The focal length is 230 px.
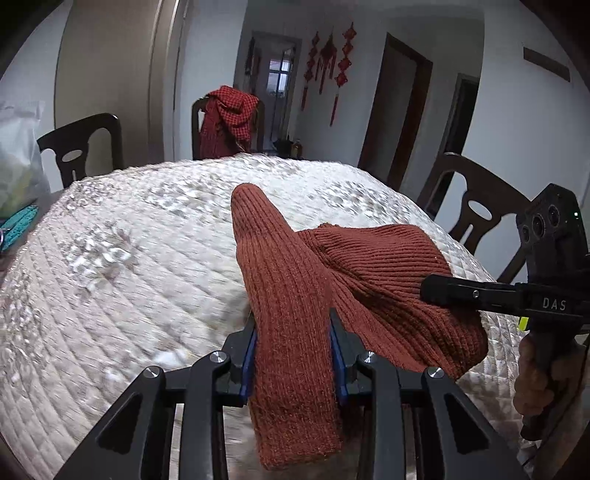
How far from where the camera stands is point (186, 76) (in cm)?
120.3

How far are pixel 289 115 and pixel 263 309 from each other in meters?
3.730

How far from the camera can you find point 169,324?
0.184m

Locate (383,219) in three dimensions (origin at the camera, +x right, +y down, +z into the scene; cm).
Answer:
(17.8, -6.7, 41.4)

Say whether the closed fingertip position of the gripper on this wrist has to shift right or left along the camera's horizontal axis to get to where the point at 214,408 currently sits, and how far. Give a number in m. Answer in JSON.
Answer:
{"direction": "left", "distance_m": 0.023}

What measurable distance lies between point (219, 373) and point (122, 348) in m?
0.156

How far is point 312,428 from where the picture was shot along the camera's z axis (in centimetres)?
7.1

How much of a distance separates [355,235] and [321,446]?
16.4 cm

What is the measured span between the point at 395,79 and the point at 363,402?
11.221 feet

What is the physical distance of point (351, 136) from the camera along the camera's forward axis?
7.251 feet

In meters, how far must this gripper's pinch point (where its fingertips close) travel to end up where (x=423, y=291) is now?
0.090

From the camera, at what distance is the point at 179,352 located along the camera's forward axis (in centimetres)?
16.5

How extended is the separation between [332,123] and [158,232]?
8.860ft

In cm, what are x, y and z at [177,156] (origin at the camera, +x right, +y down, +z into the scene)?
(-81.0, -69.3, 135.7)

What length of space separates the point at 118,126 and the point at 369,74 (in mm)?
2360

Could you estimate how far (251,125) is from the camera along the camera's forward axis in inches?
41.44

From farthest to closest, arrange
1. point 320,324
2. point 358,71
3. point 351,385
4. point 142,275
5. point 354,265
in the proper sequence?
1. point 358,71
2. point 142,275
3. point 354,265
4. point 320,324
5. point 351,385

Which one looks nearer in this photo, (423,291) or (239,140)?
(423,291)

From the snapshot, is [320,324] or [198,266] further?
[198,266]

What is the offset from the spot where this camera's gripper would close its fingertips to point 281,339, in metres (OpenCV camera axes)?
(-0.004, 0.001, -0.039)

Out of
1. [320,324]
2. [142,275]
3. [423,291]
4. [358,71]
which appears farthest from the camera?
[358,71]

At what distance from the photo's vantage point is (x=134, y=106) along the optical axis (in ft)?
2.166

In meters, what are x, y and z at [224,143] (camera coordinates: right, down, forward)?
(-0.345, -0.561, 1.028)

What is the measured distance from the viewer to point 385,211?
44.6 cm

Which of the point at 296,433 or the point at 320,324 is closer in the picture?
the point at 296,433

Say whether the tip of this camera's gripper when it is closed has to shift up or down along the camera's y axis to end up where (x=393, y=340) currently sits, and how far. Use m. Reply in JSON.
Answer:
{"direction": "down", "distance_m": 0.023}

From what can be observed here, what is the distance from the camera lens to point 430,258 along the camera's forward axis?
0.502 ft
